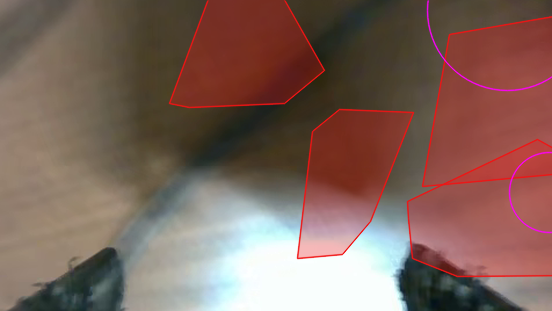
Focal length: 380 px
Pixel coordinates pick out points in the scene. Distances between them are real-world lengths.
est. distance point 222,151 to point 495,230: 9.1 cm.
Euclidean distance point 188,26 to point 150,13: 1.3 cm.
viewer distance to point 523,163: 11.8 cm.
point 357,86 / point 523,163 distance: 5.5 cm.
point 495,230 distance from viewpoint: 12.2 cm.
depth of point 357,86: 11.7 cm.
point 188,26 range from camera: 11.8 cm.
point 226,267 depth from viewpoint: 13.0 cm.
